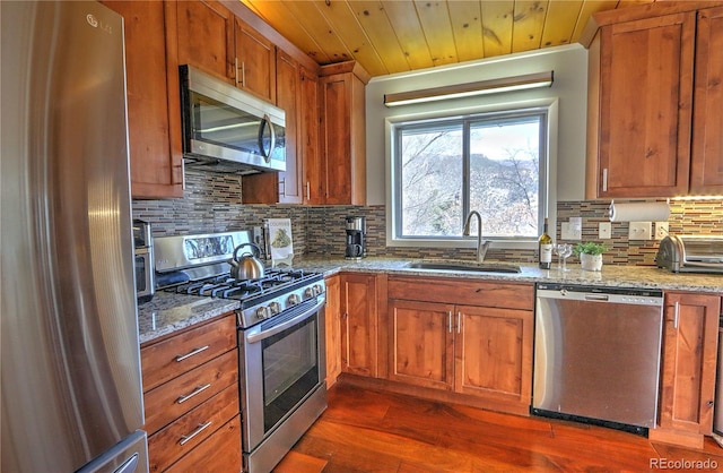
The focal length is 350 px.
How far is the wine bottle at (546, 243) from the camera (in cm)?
230.9
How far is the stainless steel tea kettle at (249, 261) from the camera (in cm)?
176.2
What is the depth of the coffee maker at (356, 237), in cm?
282.4
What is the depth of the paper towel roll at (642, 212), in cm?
219.7
